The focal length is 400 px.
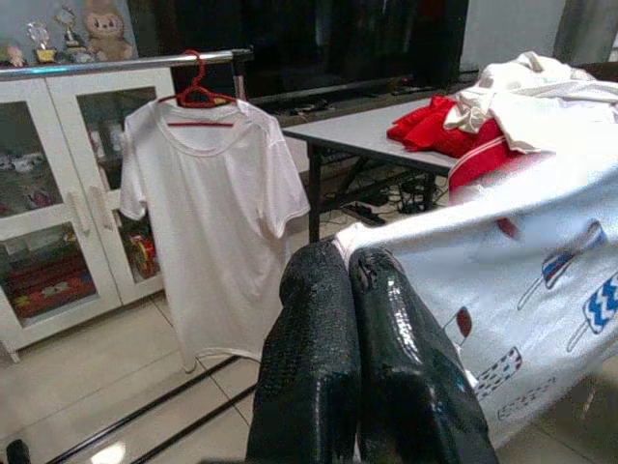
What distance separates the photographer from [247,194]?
896mm

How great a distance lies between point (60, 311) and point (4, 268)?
0.695ft

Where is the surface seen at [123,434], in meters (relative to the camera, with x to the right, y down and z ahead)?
(-0.491, 0.517, 1.000)

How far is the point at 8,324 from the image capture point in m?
1.183

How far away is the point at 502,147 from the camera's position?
630mm

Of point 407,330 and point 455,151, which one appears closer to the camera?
point 407,330

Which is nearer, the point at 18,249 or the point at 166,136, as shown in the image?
the point at 166,136

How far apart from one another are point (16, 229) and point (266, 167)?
31.84 inches

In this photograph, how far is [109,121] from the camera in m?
1.239

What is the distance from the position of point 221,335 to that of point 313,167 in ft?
1.803

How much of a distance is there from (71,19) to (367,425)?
1.613m

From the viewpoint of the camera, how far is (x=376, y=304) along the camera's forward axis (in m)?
0.070

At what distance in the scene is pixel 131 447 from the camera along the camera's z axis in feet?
3.170

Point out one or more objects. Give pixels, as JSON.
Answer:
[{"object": "cloth", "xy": [501, 290]}]

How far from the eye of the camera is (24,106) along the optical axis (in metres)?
1.057

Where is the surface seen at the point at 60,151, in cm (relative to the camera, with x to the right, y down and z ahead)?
(-73.8, -23.6, 113.1)

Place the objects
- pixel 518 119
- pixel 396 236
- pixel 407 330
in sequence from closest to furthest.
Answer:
pixel 407 330, pixel 396 236, pixel 518 119

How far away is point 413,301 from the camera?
0.237 feet
